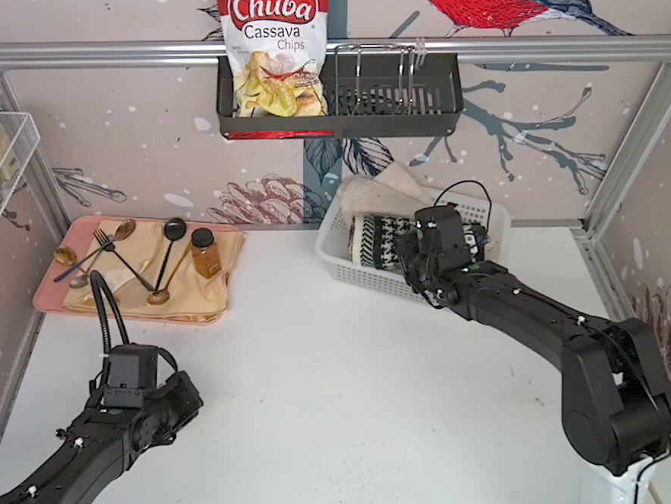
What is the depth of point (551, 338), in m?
0.579
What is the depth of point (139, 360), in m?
0.718
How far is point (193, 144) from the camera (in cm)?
113.3
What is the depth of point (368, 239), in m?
0.979
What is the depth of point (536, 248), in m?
1.186
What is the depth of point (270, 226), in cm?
127.8
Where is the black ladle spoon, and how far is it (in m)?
(175, 229), 1.216 m
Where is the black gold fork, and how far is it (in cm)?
(102, 239), 120.2 cm
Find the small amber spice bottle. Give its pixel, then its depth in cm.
(206, 262), 109.9 cm
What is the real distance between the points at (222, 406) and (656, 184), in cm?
91.5
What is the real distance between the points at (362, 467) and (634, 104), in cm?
86.3
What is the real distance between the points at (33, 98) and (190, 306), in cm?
48.8
